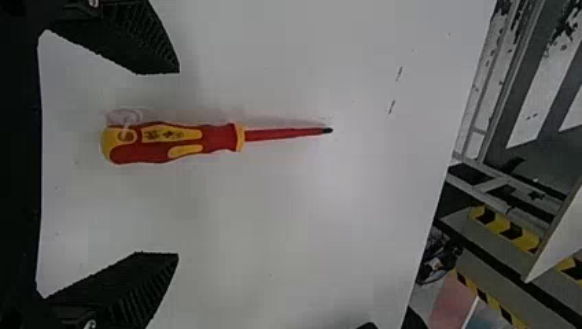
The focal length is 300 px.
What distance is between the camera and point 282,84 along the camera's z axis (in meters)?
0.264

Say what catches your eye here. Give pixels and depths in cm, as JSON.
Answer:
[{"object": "screwdriver", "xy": [220, 137], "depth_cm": 23.5}]

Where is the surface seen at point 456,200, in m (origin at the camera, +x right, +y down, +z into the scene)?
(1.176, 0.269, 2.106)

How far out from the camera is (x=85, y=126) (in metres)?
0.208

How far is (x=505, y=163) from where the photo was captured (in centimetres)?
222.9

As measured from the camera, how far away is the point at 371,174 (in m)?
0.376

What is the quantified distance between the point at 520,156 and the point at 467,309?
2070 mm

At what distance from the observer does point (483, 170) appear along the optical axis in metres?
1.556

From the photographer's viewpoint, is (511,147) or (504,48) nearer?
(504,48)

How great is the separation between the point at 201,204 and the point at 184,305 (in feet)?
0.426

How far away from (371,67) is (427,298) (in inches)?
123.07

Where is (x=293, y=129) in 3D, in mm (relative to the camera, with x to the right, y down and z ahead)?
(2, -32, 279)

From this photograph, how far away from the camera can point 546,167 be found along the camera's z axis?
8.680 ft

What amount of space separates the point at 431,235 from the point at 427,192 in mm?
1900

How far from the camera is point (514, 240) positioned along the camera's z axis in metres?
2.039

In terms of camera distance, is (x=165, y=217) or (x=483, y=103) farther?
(x=483, y=103)

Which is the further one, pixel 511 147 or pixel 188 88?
pixel 511 147

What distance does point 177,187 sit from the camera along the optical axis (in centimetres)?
26.1
